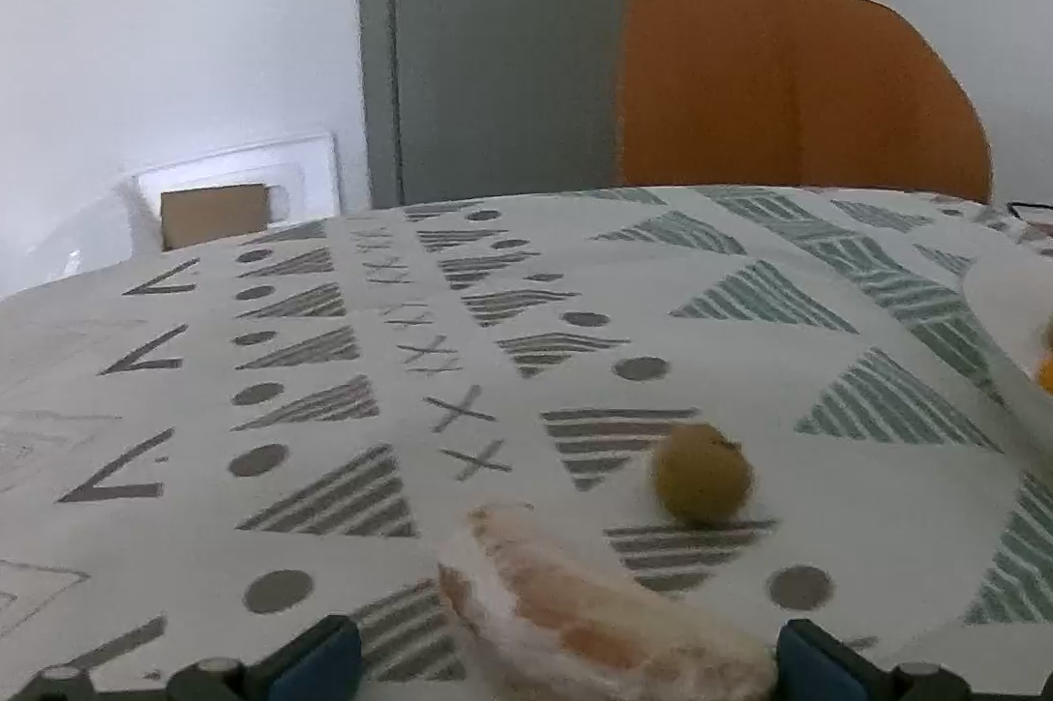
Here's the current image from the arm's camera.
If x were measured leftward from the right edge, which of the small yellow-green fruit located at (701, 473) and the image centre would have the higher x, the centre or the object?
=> the centre
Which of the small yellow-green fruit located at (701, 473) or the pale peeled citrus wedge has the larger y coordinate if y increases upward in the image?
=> the small yellow-green fruit
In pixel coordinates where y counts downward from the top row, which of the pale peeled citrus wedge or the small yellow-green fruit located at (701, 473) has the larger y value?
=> the pale peeled citrus wedge
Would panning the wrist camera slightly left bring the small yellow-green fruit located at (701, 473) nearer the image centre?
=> no
